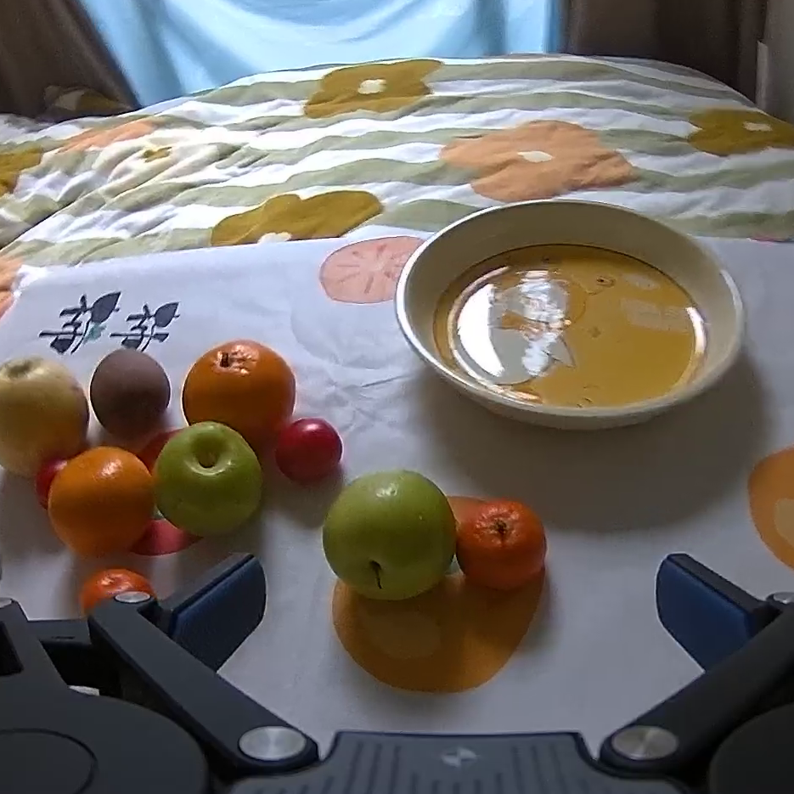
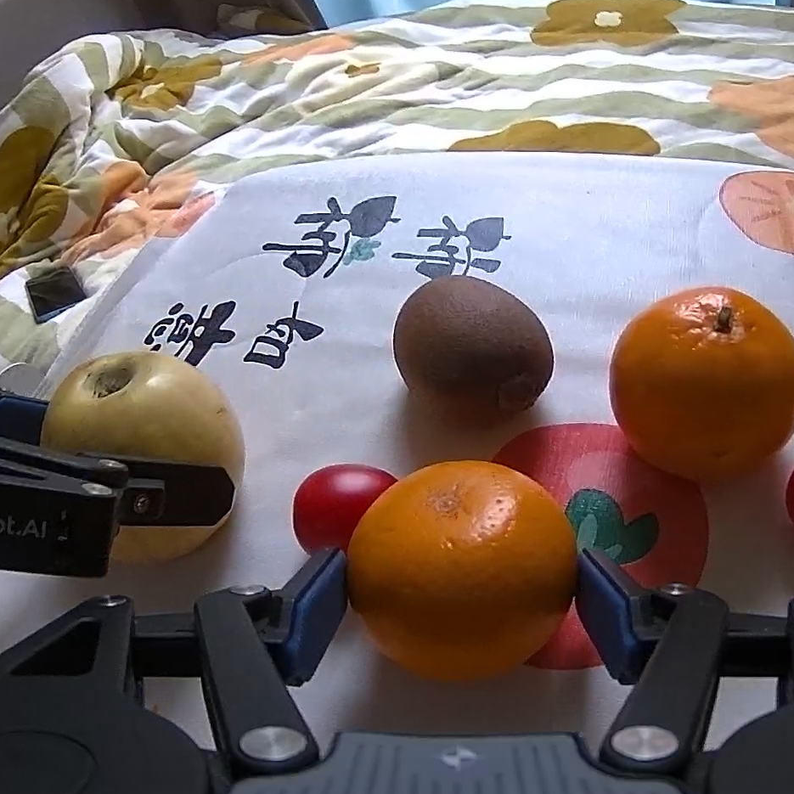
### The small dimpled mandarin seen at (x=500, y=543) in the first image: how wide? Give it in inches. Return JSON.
{"value_in": 1.4}

